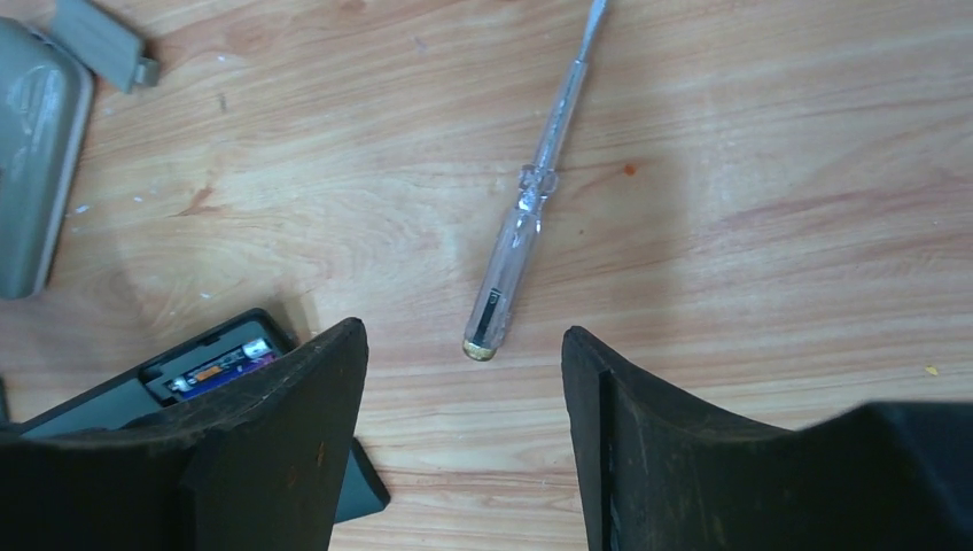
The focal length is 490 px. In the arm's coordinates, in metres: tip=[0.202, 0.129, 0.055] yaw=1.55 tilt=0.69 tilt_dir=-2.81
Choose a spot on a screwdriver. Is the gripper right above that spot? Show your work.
Screwdriver: pixel (488, 324)
Where the gripper would land: (489, 303)
Offset right in the image ≈ -0.001 m
Offset up in the image ≈ -0.008 m
Image right, in the arm's axes = (cos(yaw), sin(yaw)) = (cos(1.55), sin(1.55)) = (0.021, 1.000)
Image up, in the arm's axes = (-sin(yaw), cos(yaw)) = (-1.000, 0.021)
Move = offset right × image right + offset up × image up = -0.001 × (0.021, 1.000) + (-0.008) × (-1.000, 0.021) = (0.008, -0.001) m
Goal = tip + move = (0.202, 0.129) + (0.008, -0.001) = (0.210, 0.128) m
Length of the move = √(0.008² + (-0.001)²) = 0.008 m
Lined up (within 0.02 m)? 0.008 < 0.02, so yes
